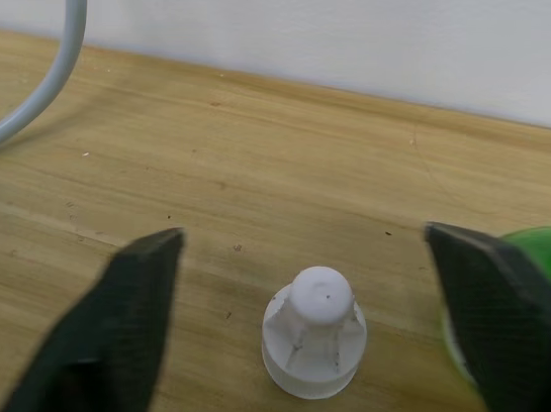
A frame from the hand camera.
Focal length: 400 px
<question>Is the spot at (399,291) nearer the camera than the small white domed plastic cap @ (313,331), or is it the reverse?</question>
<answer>The nearer one is the small white domed plastic cap @ (313,331).</answer>
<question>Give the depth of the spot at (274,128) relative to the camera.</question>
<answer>Close to 6.3 inches.</answer>
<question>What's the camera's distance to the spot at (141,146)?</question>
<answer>About 6.0 inches.</answer>
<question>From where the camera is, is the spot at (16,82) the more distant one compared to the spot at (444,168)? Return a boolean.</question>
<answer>true</answer>
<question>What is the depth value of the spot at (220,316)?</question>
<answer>Its depth is about 4.4 inches.</answer>
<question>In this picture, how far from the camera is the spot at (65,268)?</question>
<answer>Looks like 4.8 inches.</answer>
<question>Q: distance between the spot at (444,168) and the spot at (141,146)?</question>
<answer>roughly 4.6 inches</answer>
